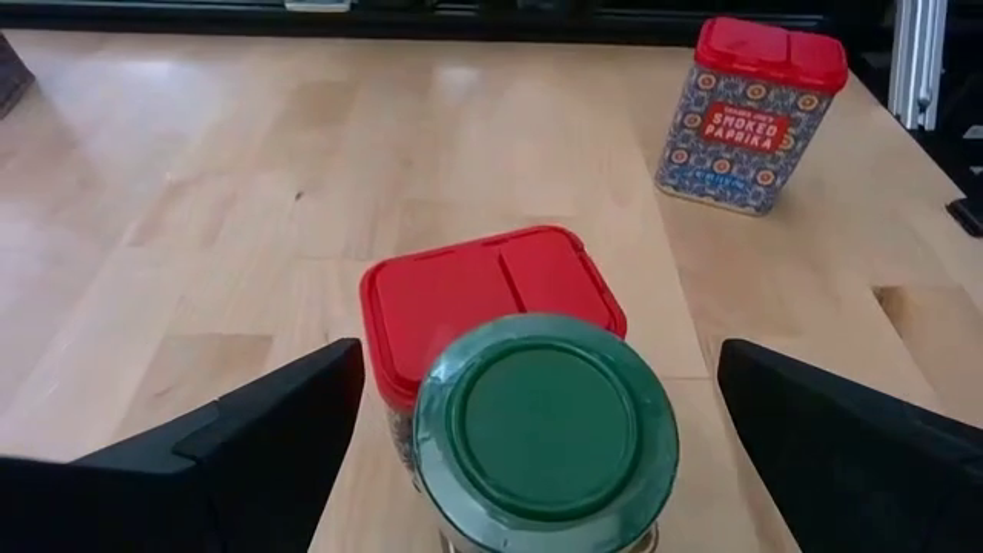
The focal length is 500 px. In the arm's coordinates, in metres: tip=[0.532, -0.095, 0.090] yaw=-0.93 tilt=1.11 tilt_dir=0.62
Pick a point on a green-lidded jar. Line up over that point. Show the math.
Green-lidded jar: at (547, 438)
Spot straight below the gripper: (541, 368)
Offset right in the image ≈ -0.003 m
Offset up in the image ≈ -0.025 m
Image right, in the arm's axes = (cos(yaw), sin(yaw)) = (cos(-0.93), sin(-0.93)) = (0.598, -0.802)
Image up, in the arm's axes = (-sin(yaw), cos(yaw)) = (0.802, 0.598)
Move = offset right · image right + offset up · image up = -0.003 · (0.598, -0.802) + (-0.025) · (0.802, 0.598) = (-0.022, -0.013) m
Target = tip + move = (0.532, -0.095) + (-0.022, -0.013) = (0.510, -0.108) m
Length of the move = √((-0.022)² + (-0.013)²) = 0.026 m
Lined up before moving (within 0.02 m)? 0.026 ≥ 0.02, so no
